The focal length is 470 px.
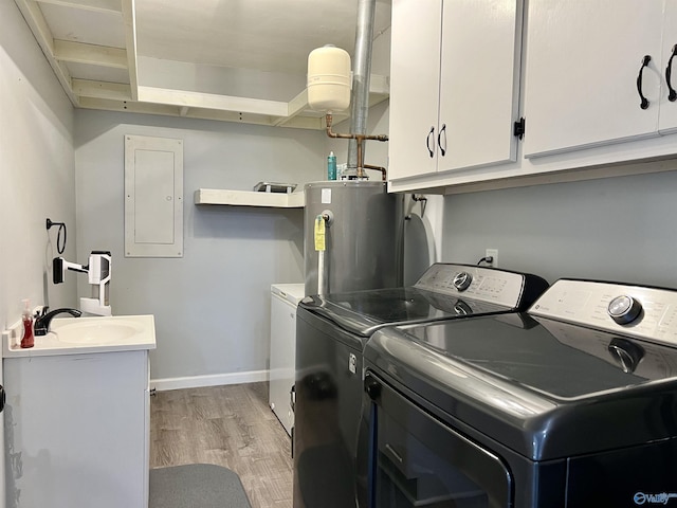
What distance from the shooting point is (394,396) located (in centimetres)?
106

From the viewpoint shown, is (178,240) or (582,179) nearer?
(582,179)

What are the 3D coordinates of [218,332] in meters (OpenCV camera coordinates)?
(-0.97, 0.63, 3.81)

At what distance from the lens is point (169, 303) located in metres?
3.65

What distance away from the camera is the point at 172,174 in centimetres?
359

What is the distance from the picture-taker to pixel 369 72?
2459 mm

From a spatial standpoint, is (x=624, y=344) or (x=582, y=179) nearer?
(x=624, y=344)

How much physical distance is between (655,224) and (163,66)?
3.33 m

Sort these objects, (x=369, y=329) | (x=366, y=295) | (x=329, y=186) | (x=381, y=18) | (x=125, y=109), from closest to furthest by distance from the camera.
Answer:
(x=369, y=329)
(x=366, y=295)
(x=329, y=186)
(x=381, y=18)
(x=125, y=109)

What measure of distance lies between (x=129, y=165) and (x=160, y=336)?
1.30 m

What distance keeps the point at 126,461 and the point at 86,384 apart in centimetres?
36

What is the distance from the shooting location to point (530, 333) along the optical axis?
1.14 m

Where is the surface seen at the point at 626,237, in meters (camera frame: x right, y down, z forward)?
(0.81, -0.05, 1.34)

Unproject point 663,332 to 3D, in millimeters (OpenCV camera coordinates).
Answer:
(695, 168, 1012)

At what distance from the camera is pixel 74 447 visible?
1845 mm

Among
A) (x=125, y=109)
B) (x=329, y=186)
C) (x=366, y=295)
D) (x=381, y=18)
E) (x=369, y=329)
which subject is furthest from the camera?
(x=125, y=109)

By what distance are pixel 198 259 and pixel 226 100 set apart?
1.25 meters

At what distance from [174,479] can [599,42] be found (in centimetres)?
257

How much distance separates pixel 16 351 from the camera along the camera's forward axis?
1.74 m

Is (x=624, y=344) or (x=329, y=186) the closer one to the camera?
(x=624, y=344)

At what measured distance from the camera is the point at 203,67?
140 inches

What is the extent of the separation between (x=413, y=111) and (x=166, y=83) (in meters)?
2.36

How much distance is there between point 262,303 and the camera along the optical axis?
3.91 m
